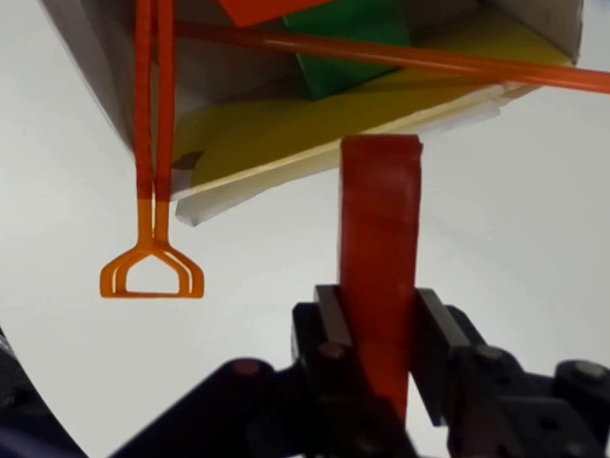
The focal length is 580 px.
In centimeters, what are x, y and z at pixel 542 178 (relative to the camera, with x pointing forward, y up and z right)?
(36.9, 3.1, 14.5)

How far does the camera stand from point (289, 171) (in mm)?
245

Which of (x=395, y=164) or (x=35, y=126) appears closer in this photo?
(x=395, y=164)

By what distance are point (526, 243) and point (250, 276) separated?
185 mm

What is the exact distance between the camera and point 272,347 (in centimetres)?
42.8

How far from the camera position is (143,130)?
9.15 inches

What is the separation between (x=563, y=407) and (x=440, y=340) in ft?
0.134

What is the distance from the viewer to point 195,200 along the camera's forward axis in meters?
0.254

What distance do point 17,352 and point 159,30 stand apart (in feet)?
0.971

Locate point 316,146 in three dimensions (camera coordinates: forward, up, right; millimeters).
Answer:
(241, 34, 4)

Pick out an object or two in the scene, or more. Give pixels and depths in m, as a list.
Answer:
- orange loop handle [151,240]: 0.244 m
- green block [362,13]: 0.258 m
- orange stick [575,78]: 0.221 m
- red bar [381,221]: 0.153 m

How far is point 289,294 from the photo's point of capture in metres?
0.403

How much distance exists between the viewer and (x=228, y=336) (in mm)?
419

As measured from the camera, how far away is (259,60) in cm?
31.5

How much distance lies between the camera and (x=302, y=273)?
0.394 m

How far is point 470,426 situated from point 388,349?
0.131ft

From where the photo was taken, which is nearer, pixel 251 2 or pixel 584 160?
pixel 251 2
